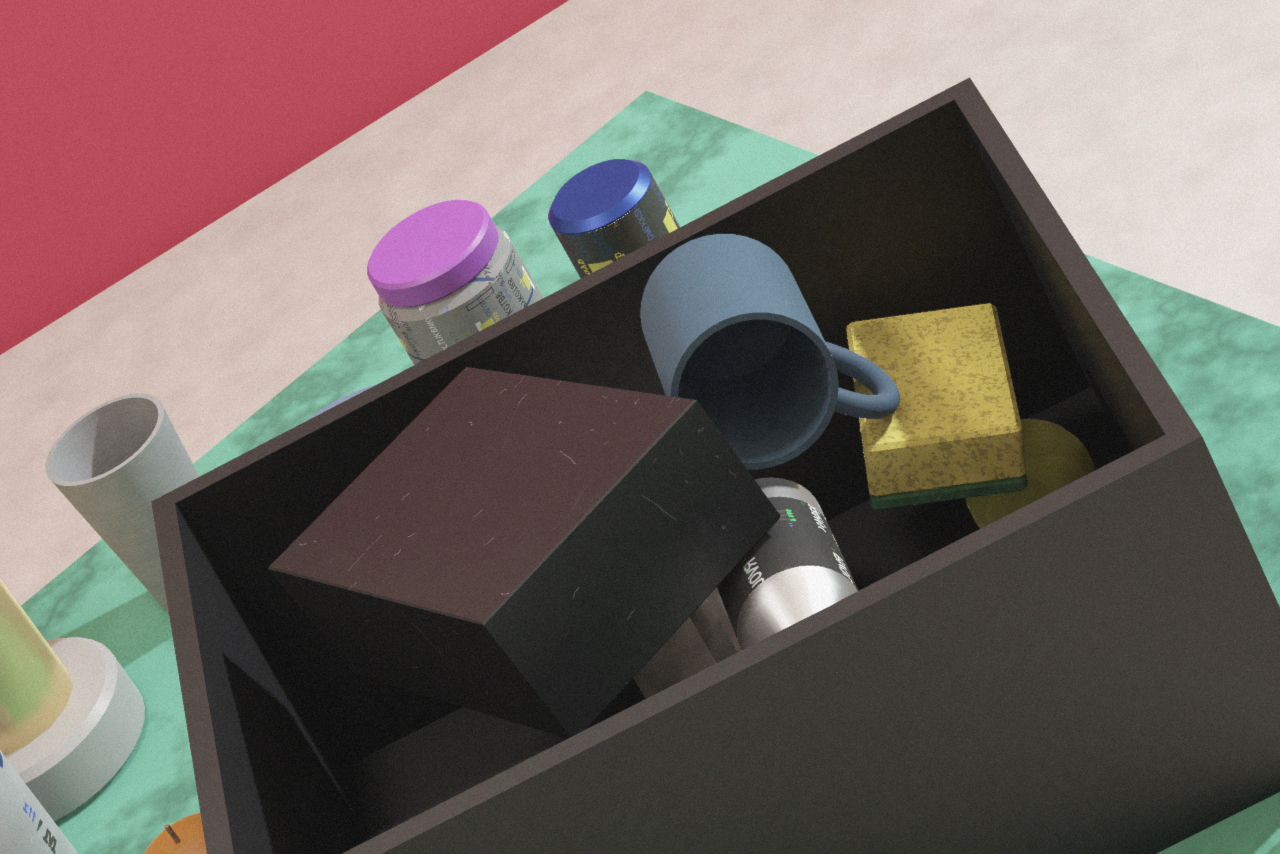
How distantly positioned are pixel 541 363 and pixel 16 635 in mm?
317

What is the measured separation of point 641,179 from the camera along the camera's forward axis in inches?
64.69

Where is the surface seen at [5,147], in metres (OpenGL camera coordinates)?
(-0.711, 0.313, -3.955)

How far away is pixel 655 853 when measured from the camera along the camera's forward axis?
4.304 ft

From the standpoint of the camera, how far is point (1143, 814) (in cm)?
135.0

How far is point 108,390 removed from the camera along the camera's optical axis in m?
3.891

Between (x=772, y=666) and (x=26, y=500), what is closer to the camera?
(x=772, y=666)

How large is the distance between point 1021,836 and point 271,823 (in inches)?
11.77

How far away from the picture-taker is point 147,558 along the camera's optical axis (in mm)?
1747

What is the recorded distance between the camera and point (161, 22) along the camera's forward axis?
395.5cm

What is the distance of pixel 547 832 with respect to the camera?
4.253 ft

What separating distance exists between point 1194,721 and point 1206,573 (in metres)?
0.067

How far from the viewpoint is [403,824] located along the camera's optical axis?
4.243 ft

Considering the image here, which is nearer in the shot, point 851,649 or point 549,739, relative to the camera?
point 851,649

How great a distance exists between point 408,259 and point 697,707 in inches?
19.03

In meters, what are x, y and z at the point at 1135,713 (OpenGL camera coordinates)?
(0.186, -0.107, -1.323)

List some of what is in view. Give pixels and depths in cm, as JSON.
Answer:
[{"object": "sponge", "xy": [941, 408], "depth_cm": 146.6}]

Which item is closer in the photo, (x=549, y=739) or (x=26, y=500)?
(x=549, y=739)
